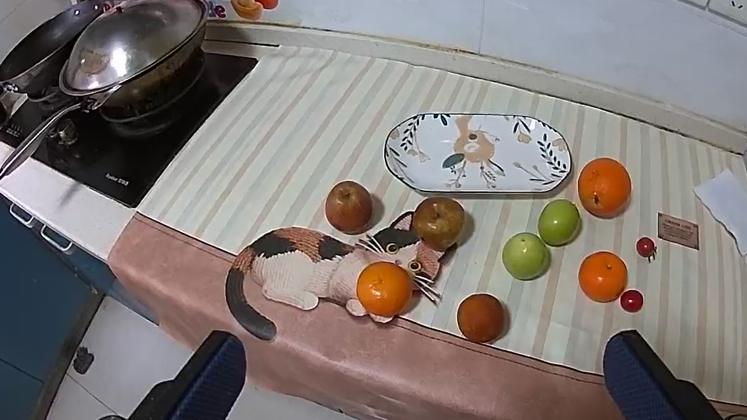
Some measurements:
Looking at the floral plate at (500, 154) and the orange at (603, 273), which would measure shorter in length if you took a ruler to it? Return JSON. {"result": "orange"}
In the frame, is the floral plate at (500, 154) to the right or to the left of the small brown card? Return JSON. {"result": "left"}
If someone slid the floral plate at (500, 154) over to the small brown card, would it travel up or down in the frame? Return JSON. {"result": "down"}
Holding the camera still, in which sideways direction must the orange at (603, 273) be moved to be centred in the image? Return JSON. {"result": "left"}
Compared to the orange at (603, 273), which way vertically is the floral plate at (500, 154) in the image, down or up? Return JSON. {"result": "up"}
